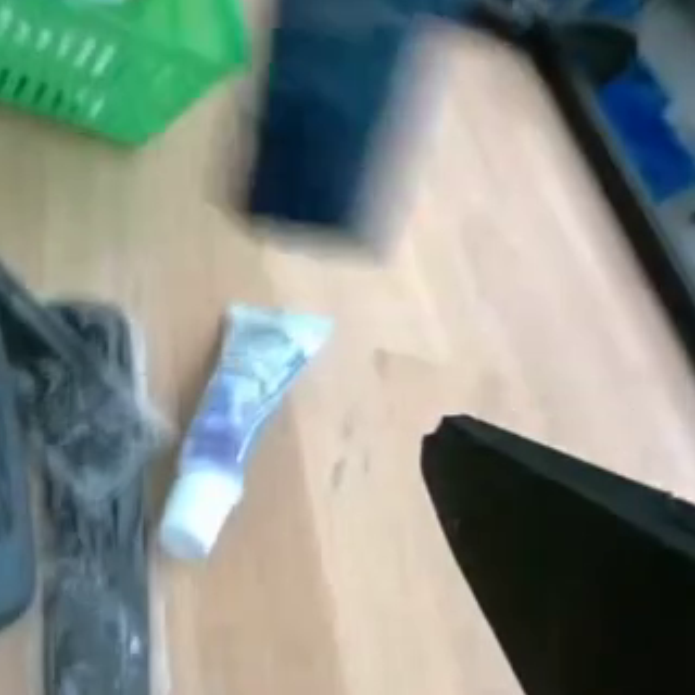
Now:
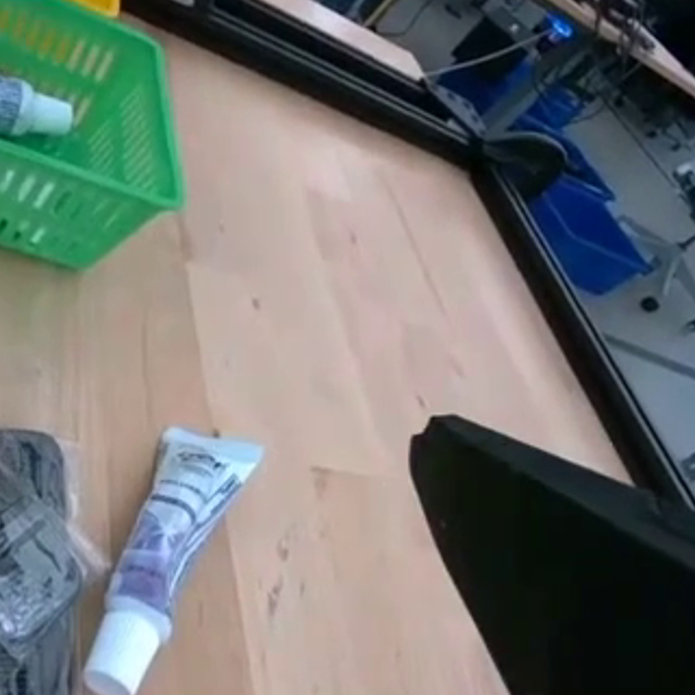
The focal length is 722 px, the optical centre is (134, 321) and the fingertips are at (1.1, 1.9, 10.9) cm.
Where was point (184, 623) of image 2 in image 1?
[253, 488]
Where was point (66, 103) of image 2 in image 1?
out of view
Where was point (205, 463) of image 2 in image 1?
[271, 338]
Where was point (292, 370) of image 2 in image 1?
[354, 254]
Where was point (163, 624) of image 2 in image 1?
[235, 489]
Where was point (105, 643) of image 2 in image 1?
[178, 505]
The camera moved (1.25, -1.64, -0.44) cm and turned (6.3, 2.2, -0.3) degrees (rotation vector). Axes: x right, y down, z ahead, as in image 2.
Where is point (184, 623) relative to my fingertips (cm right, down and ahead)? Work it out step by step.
Match in image 1: (253, 488)
Lens distortion: small
Corrected for the turn = (253, 488) rotated by (-6.3, -2.2, 0.3) degrees = (227, 574)
Parallax in y = 574 − 623 = -49 px
Pixels from centre = 574 − 321 = 253 px
Depth = (focal length × move down − pixels from centre × move ahead) / parallax = (722 × (-1.64) − 253 × (-0.44)) / (-49) = (-1184.08 − (-111.32)) / (-49) = -1072.76 / (-49) = 21.9 cm
Right of the camera = (x − centre x) × depth / focal length = (184 − 134) × 21.9 / 722 = 1.5 cm
Down from the camera = (y − centre y) × depth / focal length = (623 − 321) × 21.9 / 722 = 9.2 cm
From the fingertips = (right, down, depth) − fingertips = (1.5, 9.2, 21.9) − (1.1, 1.9, 10.9) = (0.4, 7.3, 11.0) cm
Between the fingers? no
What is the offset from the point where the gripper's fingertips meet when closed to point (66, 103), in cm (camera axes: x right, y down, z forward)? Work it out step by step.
Match in image 1: out of view, so can't triangulate
Depth by eye ≈ 32.6 cm
Right of the camera = (x − centre x) × depth / focal length = (66 − 134) × 32.6 / 722 = -3.1 cm
Down from the camera = (y − centre y) × depth / focal length = (103 − 321) × 32.6 / 722 = -9.8 cm
From the fingertips = (right, down, depth) − fingertips = (-3.1, -9.8, 32.6) − (1.1, 1.9, 10.9) = (-4.2, -11.7, 21.7) cm
Between the fingers? no
